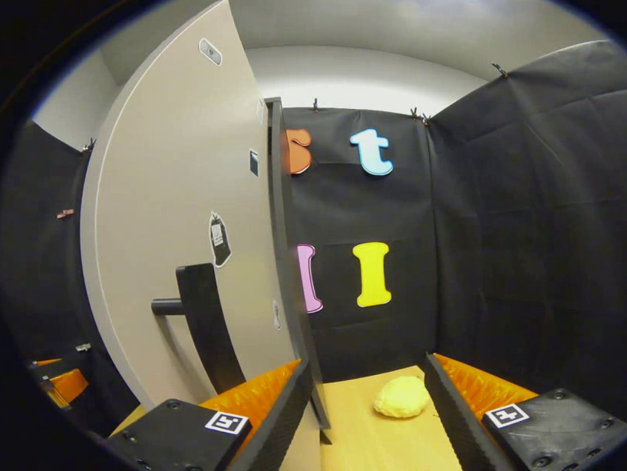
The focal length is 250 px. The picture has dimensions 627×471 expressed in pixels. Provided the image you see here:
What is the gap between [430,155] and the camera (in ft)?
3.165

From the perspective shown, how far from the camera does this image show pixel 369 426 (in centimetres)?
42.4

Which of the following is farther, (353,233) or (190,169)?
(353,233)

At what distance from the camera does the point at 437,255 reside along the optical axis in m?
0.917

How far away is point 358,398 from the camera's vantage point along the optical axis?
57.3 cm

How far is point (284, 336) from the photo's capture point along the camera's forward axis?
13.04 inches

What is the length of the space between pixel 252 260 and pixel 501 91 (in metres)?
0.936

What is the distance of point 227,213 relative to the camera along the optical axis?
243 millimetres

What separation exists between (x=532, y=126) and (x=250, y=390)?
0.867 metres

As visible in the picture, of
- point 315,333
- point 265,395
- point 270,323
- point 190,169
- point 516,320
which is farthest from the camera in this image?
point 315,333

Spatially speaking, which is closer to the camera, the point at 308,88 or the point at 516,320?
the point at 516,320

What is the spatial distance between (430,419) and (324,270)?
2.123 feet

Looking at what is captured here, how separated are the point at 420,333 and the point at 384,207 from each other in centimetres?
61.3

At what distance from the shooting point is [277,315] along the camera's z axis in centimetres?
33.0

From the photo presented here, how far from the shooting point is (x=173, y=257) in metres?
0.152

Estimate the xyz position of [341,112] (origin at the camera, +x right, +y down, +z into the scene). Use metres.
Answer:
(0.096, -0.616, 0.957)

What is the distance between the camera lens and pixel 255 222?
1.038 feet

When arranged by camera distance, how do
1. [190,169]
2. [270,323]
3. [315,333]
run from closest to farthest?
[190,169] < [270,323] < [315,333]

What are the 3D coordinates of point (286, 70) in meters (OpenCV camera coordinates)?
(-0.200, -1.007, 1.045)

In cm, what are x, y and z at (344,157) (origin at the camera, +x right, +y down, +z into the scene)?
(11.4, -34.9, 92.5)

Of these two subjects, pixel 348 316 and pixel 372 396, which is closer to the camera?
pixel 372 396

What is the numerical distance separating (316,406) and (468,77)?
2252 mm

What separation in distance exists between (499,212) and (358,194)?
518mm
